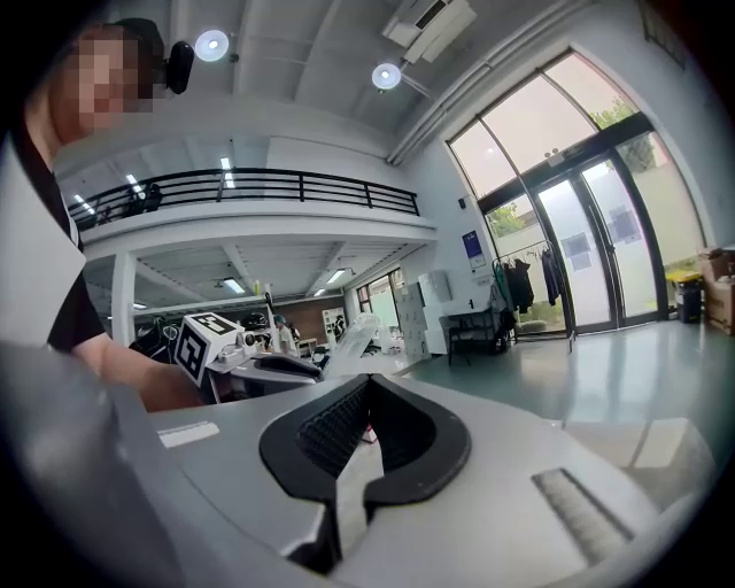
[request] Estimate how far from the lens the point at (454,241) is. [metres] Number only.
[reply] 3.23
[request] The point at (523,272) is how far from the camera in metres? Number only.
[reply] 2.13
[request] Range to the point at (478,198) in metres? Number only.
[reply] 2.85
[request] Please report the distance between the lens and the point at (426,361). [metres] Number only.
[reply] 3.16
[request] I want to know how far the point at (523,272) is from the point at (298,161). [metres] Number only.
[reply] 4.41
